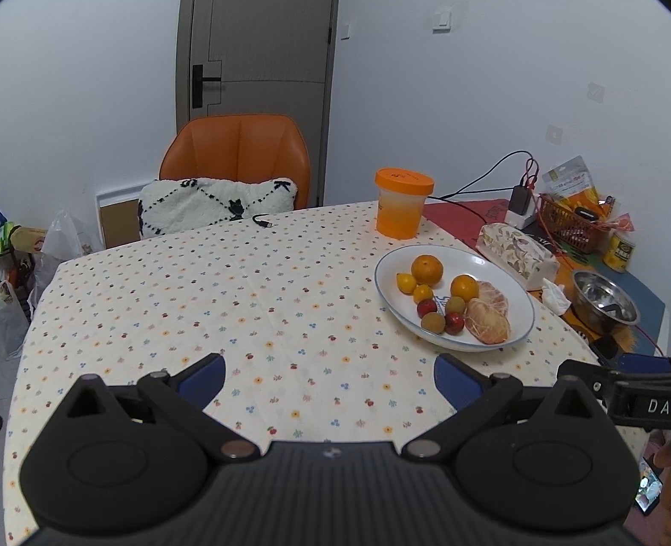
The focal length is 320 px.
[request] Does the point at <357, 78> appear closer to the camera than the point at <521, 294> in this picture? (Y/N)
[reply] N
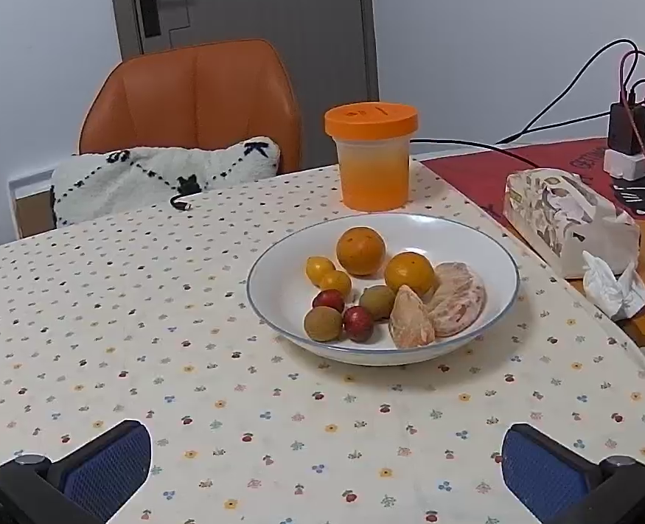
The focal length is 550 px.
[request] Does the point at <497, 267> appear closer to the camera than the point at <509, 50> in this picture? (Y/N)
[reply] Y
